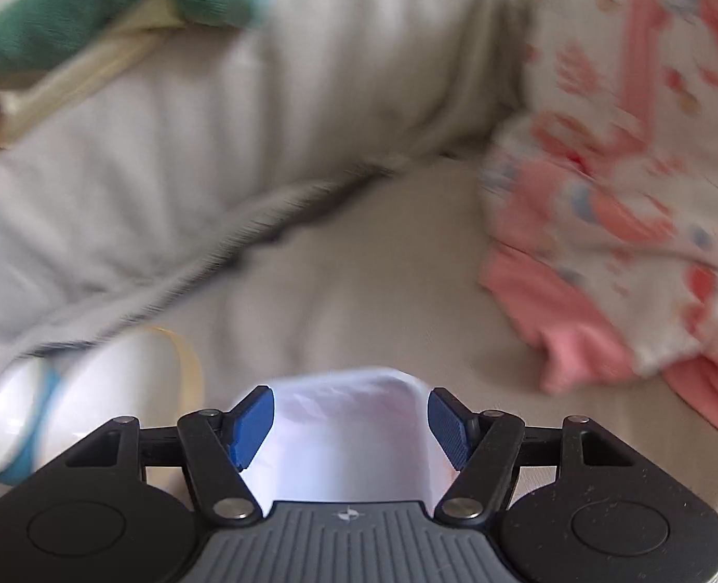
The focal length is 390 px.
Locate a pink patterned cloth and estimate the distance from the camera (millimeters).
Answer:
(629, 213), 208 millimeters

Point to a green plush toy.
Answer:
[84, 15]

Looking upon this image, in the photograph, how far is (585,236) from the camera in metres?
0.241

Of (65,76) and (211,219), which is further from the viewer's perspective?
(211,219)

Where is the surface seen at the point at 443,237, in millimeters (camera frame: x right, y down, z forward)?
(75, -48, 337)

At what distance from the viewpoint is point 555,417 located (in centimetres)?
20.0

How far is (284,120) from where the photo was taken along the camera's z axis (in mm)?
416

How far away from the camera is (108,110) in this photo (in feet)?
1.128

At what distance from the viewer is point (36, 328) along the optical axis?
43.1 centimetres

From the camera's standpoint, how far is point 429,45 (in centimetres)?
40.8

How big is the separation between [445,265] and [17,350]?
61.1cm

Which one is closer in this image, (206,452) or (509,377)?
(206,452)

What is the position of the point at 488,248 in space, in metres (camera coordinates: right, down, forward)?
(0.109, -0.036, 0.312)

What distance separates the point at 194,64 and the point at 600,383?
0.485 m

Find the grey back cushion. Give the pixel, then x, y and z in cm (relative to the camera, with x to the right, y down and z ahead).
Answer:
(162, 161), at (-23.2, -15.6, 39.8)

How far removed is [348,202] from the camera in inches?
16.84

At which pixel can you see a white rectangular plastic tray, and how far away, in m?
[351, 436], 0.224 m

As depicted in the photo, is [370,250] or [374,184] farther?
[374,184]

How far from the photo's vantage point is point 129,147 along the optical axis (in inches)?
14.74

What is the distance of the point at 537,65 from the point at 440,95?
15.3 centimetres

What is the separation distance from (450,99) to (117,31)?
0.408 m
